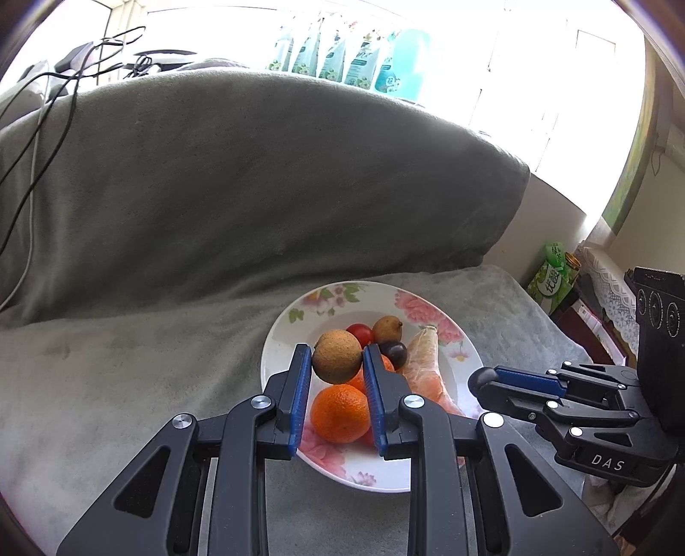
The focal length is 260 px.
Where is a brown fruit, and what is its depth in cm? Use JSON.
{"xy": [337, 356], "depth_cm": 11.6}
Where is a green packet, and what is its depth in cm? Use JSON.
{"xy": [550, 282], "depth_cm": 55.5}
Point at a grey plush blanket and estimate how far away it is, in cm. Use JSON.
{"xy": [214, 193], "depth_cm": 18.5}
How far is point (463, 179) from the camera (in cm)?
27.6
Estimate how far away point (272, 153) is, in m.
0.184
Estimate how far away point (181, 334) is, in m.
0.186
